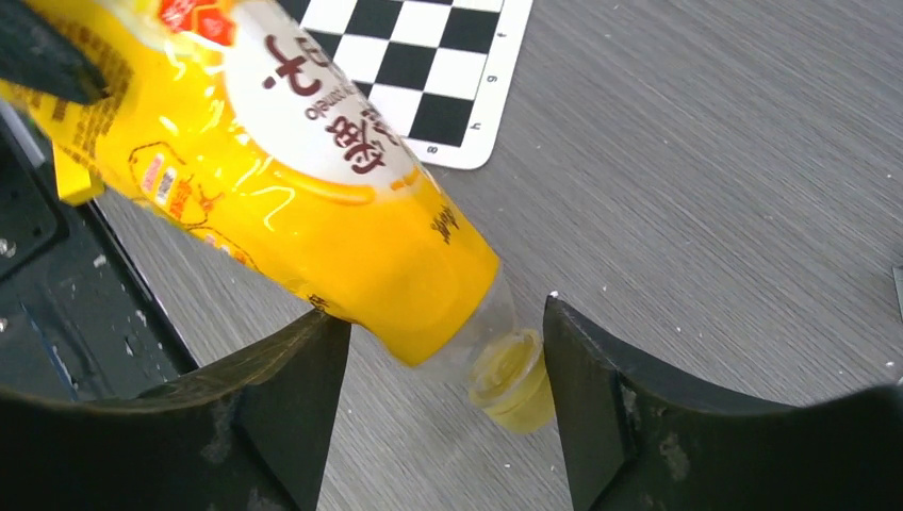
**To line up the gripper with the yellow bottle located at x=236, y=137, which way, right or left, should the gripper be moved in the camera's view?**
Left.

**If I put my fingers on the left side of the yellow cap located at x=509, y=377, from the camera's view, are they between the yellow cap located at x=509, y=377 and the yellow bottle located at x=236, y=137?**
Yes.

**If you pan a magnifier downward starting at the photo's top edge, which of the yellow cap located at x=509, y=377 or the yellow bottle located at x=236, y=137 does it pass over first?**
The yellow bottle.

